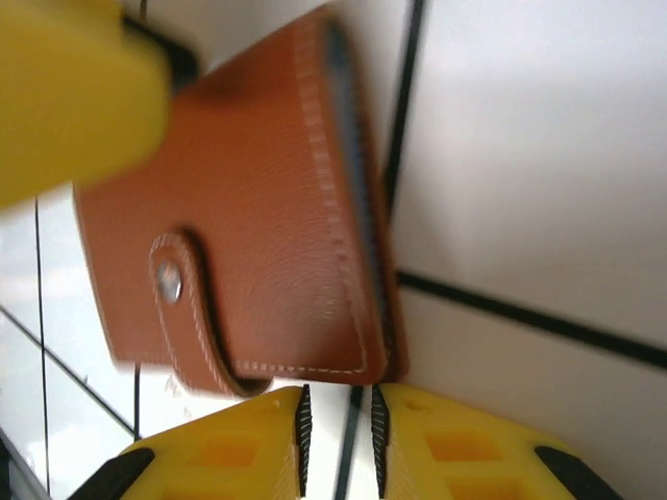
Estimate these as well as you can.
### Seen from the camera, which is farther off, the closed card holder at (261,208) or the surface at (187,465)?
(A) the closed card holder at (261,208)
(B) the surface at (187,465)
A

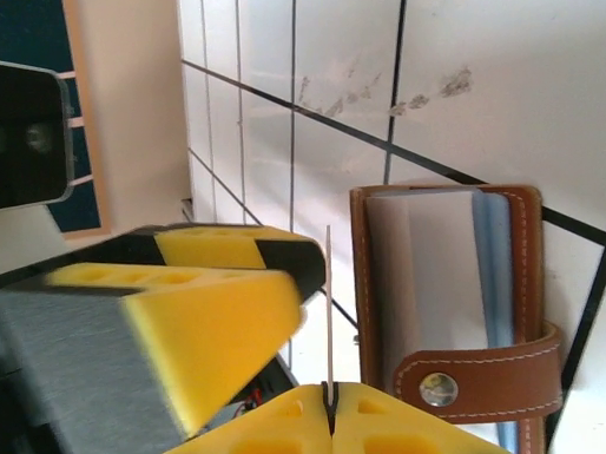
### Seen from the camera, which is farther off, the surface at (38,26) or the card holder at (453,294)?
(A) the surface at (38,26)
(B) the card holder at (453,294)
A

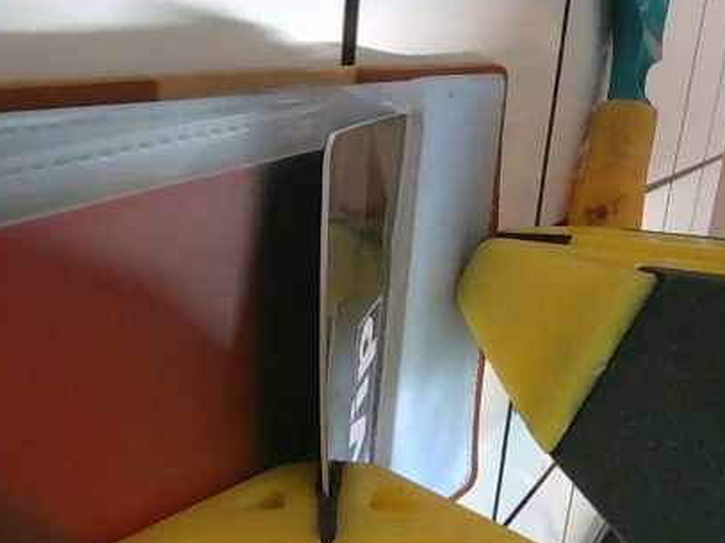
### Seen from the camera, which is farther off, the grey card at (366,294) or the red card at (89,383)?
(A) the red card
(B) the grey card
B

